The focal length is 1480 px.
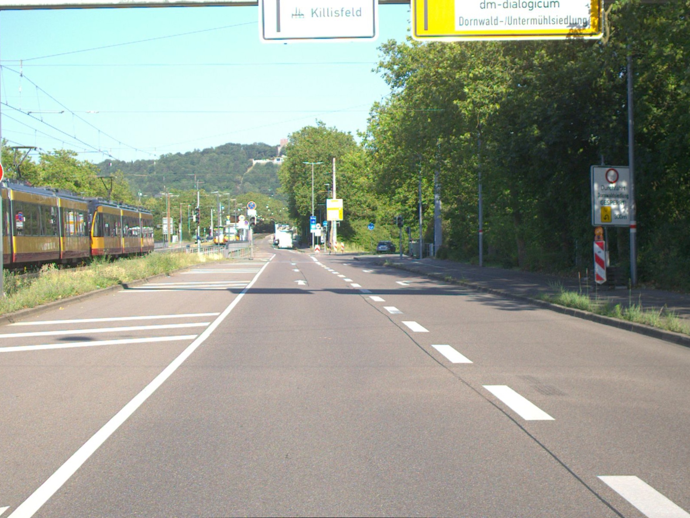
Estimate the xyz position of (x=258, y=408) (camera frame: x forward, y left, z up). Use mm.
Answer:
(13133, 774, -1322)

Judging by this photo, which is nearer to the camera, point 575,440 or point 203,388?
point 575,440

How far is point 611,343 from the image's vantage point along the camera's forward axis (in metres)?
21.8

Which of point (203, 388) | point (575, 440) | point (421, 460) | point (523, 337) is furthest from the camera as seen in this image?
point (523, 337)

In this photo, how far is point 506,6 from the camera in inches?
1113

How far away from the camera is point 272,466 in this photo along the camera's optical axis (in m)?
9.80

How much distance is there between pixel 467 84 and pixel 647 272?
17.4 metres

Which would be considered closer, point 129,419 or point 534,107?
point 129,419

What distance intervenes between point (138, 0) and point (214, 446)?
63.1 feet

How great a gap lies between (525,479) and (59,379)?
736 centimetres

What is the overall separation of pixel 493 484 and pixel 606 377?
24.2 ft

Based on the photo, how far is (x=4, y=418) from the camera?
12.2m

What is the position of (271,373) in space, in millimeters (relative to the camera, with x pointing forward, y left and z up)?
(16486, 824, -1265)

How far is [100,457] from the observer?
10.1 meters

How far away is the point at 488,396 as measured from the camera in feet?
47.1

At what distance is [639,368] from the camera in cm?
1762

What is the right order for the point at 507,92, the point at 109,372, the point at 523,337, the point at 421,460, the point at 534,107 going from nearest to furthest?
the point at 421,460 → the point at 109,372 → the point at 523,337 → the point at 507,92 → the point at 534,107

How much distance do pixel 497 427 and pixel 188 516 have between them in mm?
4365

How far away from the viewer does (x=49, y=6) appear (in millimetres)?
28706

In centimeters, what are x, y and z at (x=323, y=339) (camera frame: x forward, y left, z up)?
(2189, 32, -119)

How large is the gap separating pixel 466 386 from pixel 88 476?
6629 mm

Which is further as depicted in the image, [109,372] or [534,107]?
[534,107]

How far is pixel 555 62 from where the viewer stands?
4631 centimetres
